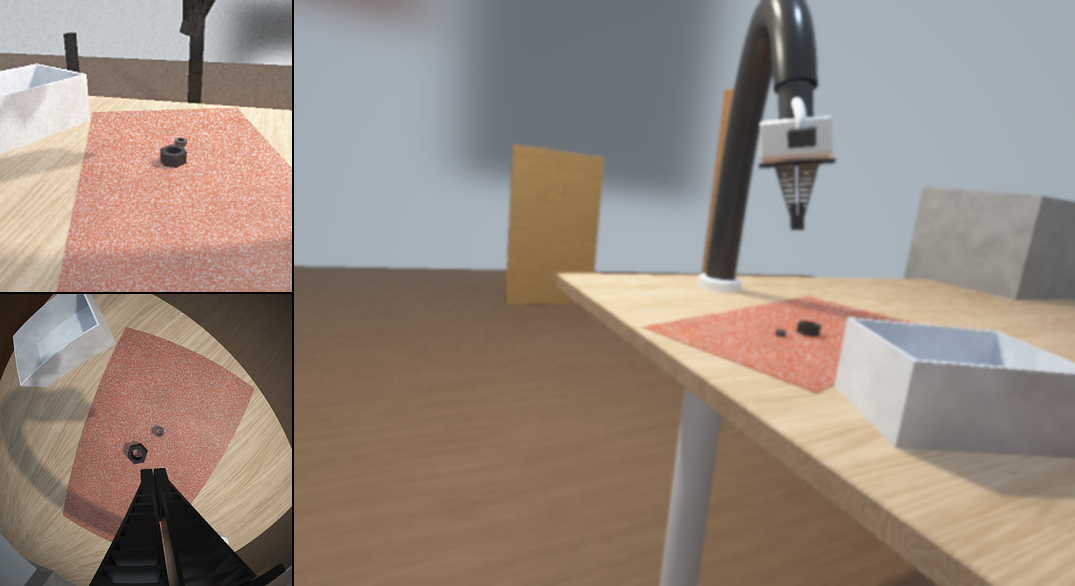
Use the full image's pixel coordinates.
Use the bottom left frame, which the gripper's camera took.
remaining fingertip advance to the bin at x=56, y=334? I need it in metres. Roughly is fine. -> Roughly 0.23 m
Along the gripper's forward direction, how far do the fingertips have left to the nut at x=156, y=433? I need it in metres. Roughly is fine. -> Roughly 0.15 m
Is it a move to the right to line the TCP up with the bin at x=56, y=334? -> Nope
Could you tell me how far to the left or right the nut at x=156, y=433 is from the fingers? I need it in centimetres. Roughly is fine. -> Right 2 cm
